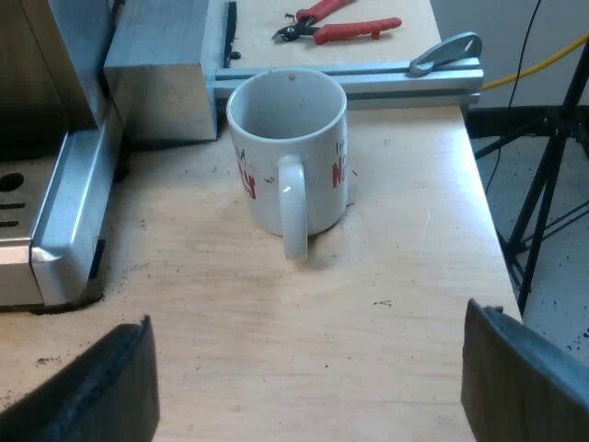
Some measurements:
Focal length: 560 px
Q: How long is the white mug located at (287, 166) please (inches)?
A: Approximately 5.5 inches.
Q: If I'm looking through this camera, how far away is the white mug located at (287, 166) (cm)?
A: Its depth is about 36.0 centimetres.
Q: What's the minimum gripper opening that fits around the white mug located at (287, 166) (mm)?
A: I'd put it at 76 millimetres.
